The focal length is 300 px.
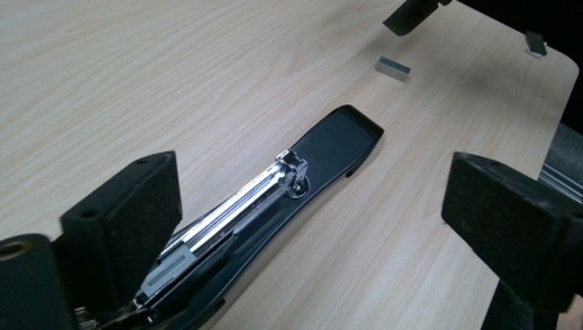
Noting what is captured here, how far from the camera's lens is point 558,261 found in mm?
62

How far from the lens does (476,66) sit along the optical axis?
0.350 metres

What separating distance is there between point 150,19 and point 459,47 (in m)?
0.362

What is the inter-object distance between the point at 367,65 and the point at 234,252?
243 mm

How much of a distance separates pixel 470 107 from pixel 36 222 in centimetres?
38.8

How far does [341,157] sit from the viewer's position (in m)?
0.237

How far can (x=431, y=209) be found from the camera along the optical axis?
9.47 inches

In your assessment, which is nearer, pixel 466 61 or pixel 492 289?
pixel 492 289

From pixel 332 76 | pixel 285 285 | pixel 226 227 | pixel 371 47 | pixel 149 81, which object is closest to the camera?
pixel 226 227

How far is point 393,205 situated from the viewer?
238 mm

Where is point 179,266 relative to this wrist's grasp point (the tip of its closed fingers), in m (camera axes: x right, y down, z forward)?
(-0.068, 0.050, 0.043)

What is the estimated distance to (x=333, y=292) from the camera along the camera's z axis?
0.198 m

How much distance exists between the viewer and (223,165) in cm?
23.7

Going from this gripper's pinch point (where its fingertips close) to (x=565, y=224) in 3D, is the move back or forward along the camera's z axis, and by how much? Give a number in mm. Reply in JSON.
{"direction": "back", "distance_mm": 51}

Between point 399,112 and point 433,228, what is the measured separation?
119 millimetres

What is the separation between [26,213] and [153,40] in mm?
193

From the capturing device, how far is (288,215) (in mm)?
207

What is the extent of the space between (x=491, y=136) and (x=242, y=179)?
0.246 meters

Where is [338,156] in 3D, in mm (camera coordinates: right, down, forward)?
(38, -7, 238)

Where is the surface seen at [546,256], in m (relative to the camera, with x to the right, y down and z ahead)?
(0.055, 0.020, 0.064)

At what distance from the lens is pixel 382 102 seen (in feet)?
0.975

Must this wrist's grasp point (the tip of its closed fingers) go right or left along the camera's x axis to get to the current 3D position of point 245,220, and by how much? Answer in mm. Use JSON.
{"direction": "left", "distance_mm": 37}

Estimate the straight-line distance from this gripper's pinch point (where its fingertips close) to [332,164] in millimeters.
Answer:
123

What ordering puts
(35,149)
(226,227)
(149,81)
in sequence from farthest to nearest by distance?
(149,81) > (35,149) > (226,227)

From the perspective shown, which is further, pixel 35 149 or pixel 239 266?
pixel 35 149

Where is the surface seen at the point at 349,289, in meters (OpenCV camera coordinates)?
(0.039, 0.083, 0.200)
